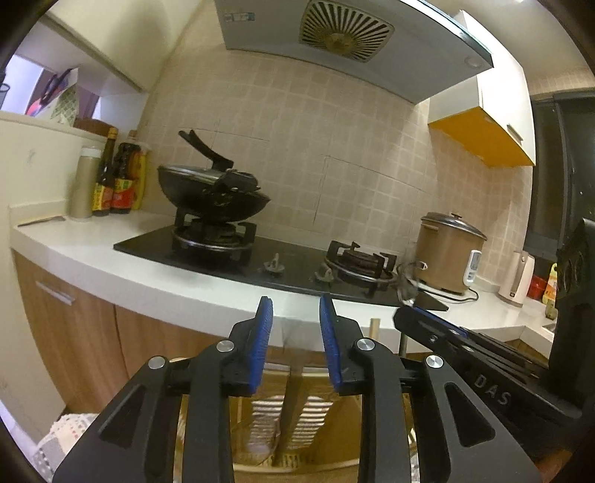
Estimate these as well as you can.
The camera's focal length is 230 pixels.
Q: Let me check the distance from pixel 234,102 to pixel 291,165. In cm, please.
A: Looks like 35.4 centimeters.
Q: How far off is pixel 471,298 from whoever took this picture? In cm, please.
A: I'd estimate 59.2 centimeters.
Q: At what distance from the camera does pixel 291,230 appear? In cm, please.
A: Pixel 291,230 sits about 88.5 centimeters away.
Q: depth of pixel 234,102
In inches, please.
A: About 29.6 inches from the camera.
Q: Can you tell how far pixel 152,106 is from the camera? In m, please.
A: Depth: 0.694 meters.
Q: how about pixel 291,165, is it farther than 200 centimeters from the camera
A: no
